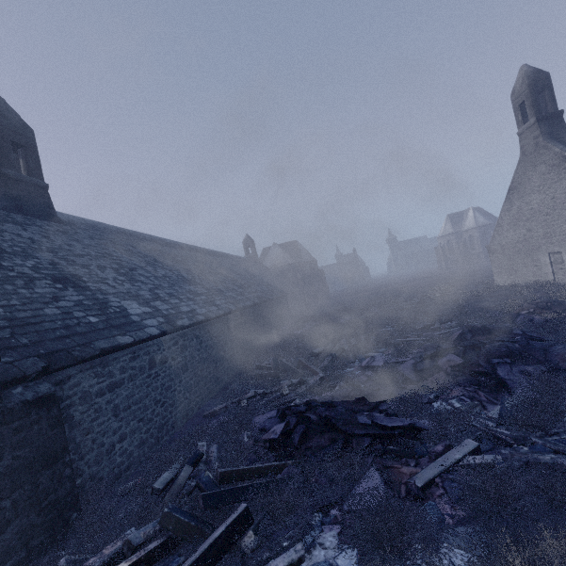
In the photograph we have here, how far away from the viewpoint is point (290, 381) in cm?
900

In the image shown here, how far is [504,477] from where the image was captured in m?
3.97

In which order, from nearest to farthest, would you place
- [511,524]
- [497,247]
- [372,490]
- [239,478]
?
[511,524]
[372,490]
[239,478]
[497,247]

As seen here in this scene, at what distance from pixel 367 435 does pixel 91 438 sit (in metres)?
5.29

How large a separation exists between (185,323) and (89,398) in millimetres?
4142

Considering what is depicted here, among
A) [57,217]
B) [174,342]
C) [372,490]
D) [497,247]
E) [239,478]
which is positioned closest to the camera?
[372,490]

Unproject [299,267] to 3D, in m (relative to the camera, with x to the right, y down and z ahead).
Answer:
(3.08, -2.66, 55.43)

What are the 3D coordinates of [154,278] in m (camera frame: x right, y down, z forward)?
(-5.41, -0.18, 12.63)

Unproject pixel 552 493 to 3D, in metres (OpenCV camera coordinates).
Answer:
(3.05, 2.40, 3.44)

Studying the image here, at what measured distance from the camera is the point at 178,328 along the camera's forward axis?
9.46 meters

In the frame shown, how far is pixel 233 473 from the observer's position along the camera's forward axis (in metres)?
4.84

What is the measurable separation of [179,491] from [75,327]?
4173 mm

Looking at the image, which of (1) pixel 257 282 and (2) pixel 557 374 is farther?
(1) pixel 257 282

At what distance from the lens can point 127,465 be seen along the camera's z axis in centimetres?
651

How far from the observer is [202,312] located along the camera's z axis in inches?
470

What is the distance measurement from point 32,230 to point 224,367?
850 centimetres

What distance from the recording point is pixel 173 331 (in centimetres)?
919

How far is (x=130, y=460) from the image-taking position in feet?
21.7

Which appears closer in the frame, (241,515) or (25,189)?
(241,515)

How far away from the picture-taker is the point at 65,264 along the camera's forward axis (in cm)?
917

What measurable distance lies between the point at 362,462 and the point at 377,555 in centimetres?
159

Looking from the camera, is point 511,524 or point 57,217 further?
point 57,217

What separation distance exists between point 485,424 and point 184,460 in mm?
5735
